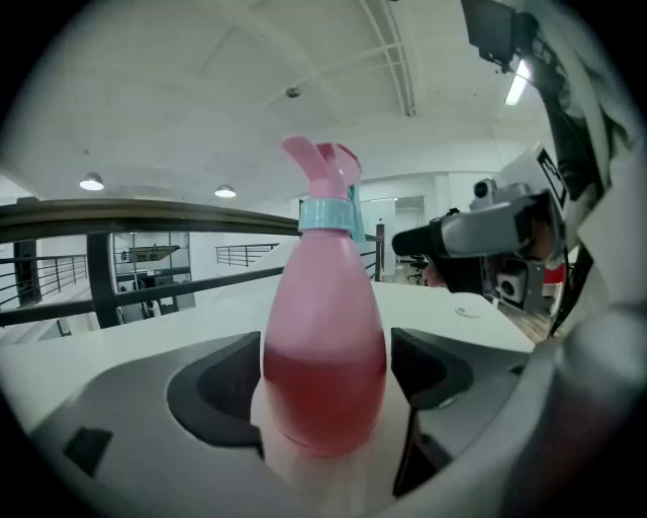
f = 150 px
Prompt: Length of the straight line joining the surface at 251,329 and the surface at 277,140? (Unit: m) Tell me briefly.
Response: Estimated: 3.61 metres.

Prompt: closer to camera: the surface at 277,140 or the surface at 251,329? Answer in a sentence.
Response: It's the surface at 251,329.

